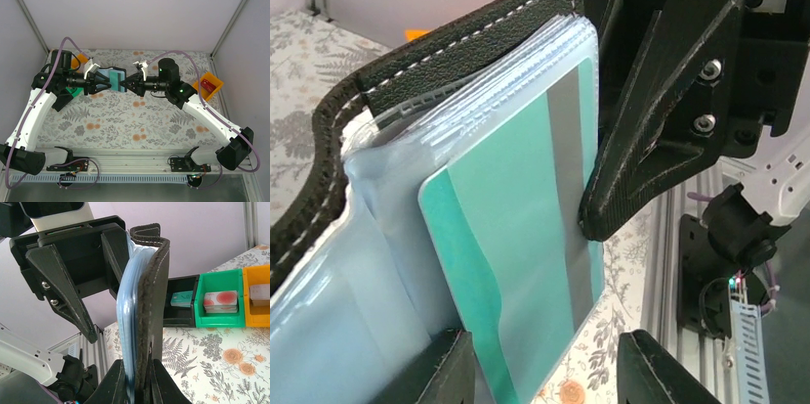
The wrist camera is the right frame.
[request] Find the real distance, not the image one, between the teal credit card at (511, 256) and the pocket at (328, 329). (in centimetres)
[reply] 4.1cm
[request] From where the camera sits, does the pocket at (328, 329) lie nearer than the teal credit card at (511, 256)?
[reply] yep
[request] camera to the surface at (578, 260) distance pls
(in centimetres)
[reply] 12.7cm
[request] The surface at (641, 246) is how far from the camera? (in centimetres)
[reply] 62.9cm
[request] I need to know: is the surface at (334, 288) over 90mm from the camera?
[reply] nope
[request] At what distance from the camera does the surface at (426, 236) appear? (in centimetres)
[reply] 7.8cm
